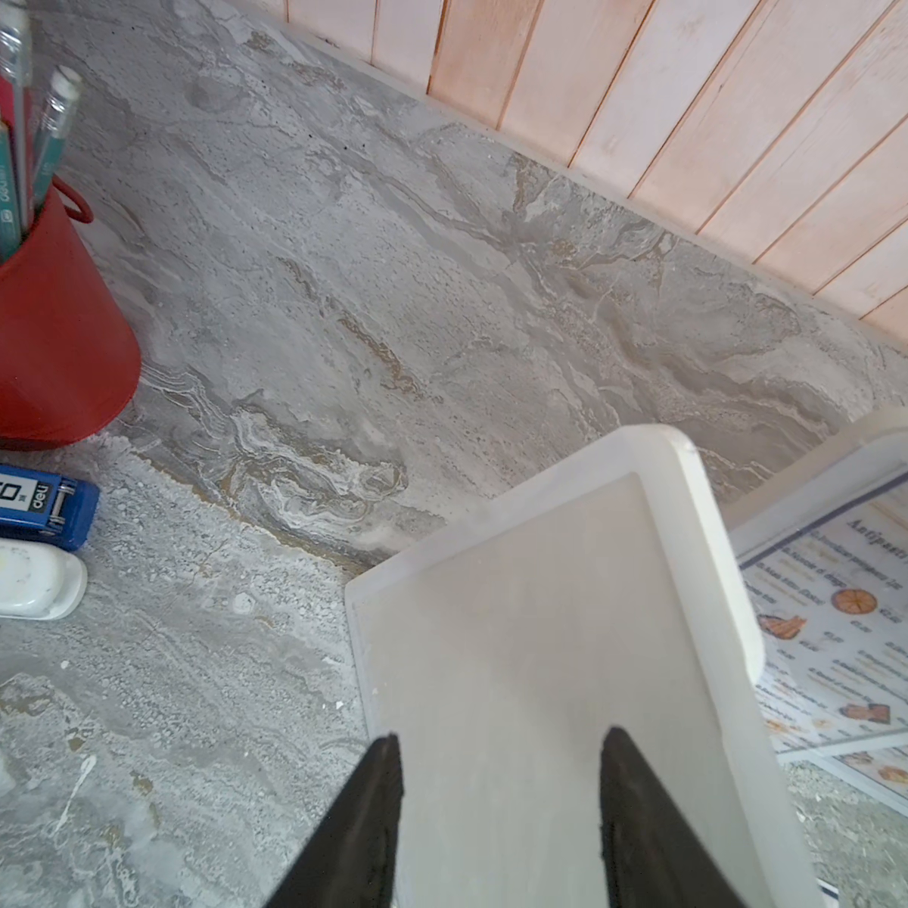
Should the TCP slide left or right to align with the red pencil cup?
Left
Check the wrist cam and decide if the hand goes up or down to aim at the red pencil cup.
Up
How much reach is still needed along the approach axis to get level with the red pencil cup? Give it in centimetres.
About 13.2 cm
